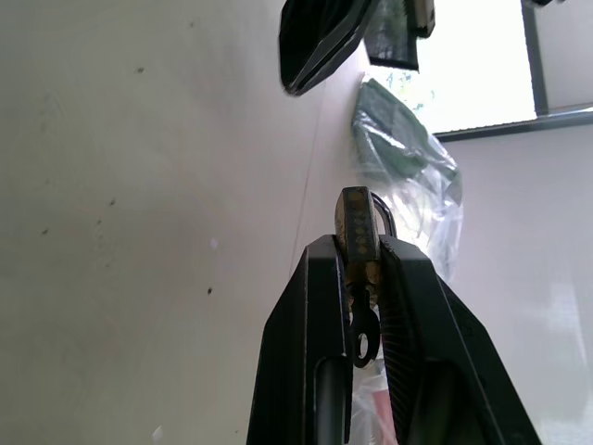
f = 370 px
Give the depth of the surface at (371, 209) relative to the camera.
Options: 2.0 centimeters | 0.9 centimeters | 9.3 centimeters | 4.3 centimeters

9.3 centimeters

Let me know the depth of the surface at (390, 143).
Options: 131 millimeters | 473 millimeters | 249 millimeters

473 millimeters

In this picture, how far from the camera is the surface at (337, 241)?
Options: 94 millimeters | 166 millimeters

94 millimeters

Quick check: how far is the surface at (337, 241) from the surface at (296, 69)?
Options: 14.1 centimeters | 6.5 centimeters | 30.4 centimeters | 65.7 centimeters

6.5 centimeters

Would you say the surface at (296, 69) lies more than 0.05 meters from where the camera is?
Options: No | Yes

Yes

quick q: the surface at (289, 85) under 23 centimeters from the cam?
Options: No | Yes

Yes

